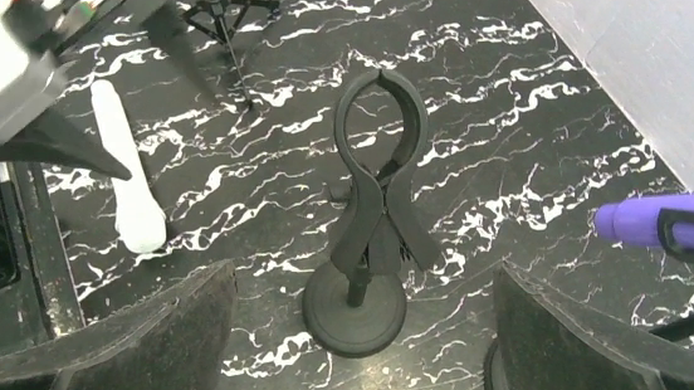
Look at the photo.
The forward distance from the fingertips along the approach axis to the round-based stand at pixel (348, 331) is 0.15 metres.
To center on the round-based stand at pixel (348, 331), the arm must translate left.
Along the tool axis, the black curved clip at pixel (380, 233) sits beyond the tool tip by 0.06 metres.
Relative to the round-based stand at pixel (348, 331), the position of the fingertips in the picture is higher.
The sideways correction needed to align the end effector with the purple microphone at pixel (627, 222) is 0.16 metres right.
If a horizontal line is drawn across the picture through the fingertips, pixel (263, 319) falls below it.
